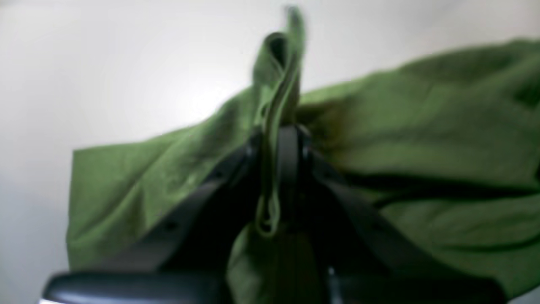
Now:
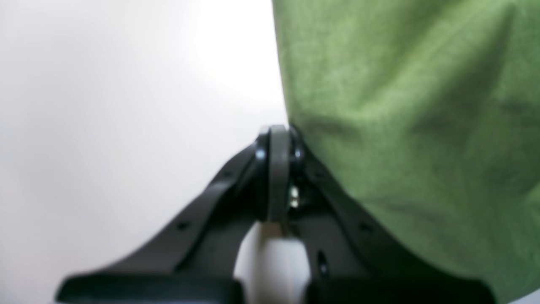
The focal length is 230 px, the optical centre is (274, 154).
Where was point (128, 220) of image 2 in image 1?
out of view
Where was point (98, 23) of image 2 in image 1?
[32, 190]
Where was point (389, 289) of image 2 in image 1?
on the gripper
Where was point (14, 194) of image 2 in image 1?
out of view
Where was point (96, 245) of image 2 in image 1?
out of view
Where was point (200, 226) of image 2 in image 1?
on the gripper
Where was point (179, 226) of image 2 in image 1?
on the gripper
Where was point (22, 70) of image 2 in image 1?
out of view
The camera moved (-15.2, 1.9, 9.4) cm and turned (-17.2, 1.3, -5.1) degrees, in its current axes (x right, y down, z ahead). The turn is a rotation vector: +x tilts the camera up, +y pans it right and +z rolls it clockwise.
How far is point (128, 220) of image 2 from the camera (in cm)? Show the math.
In image 1: out of view, so can't triangulate
Depth ≈ 12.3 cm
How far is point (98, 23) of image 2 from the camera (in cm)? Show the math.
In image 1: (32, 190)
Lens distortion: too large to triangulate
Depth ≈ 12.4 cm
